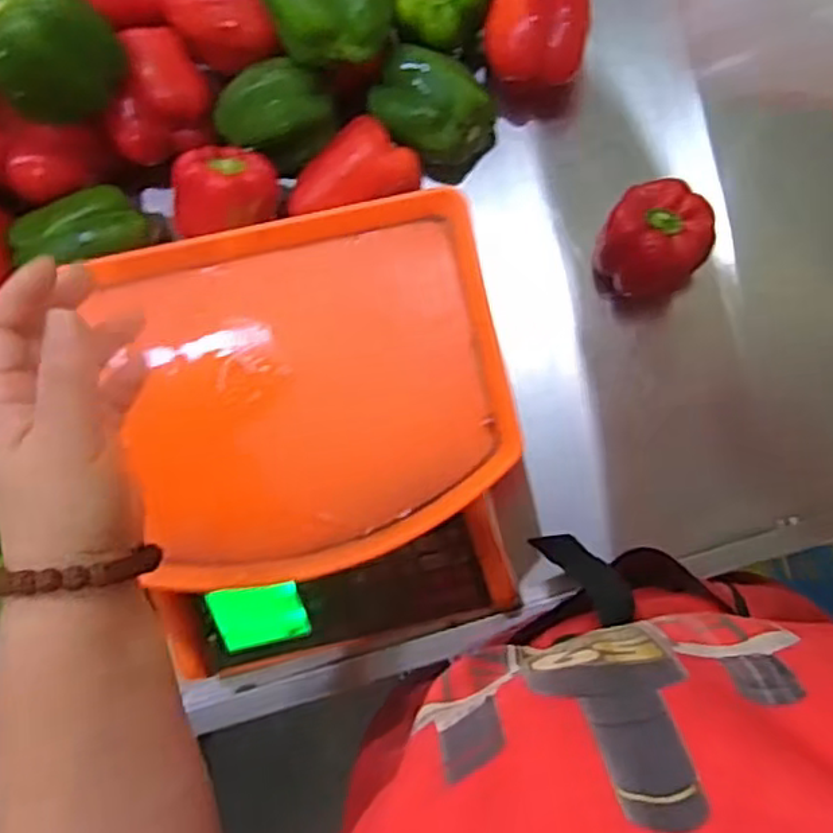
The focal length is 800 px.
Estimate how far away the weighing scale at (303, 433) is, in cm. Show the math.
Edges: (272, 222), (364, 645)
Actual size ≈ 28.8 cm
Size in the image = √((364 - 272)² + (645 - 222)²) = 433 px
Distance = focal length × actual size / size in the image = 800 × 28.8 / 433 = 53.2 cm
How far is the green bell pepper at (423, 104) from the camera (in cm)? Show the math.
Edges: (386, 58), (483, 156)
Actual size ≈ 10.7 cm
Size in the image = √((483 - 386)² + (156 - 58)²) = 138 px
Distance = focal length × actual size / size in the image = 800 × 10.7 / 138 = 62.0 cm
